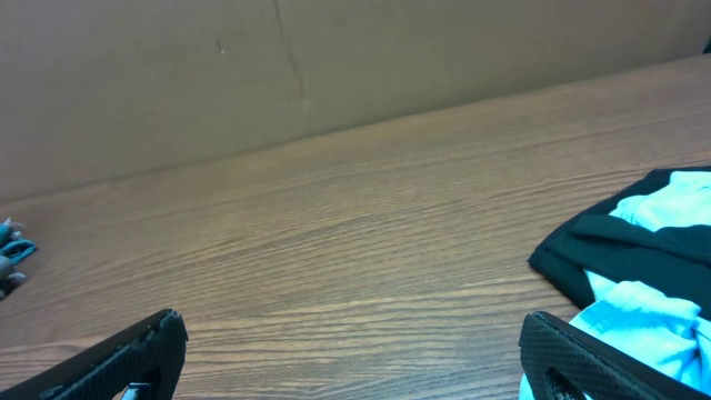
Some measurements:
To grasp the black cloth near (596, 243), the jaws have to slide right.
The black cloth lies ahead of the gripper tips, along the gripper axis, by 0.17 m.
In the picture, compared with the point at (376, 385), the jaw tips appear higher.
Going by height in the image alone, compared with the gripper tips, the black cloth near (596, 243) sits higher.
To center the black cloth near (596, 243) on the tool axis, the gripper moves 0.19 m right and 0.08 m down.
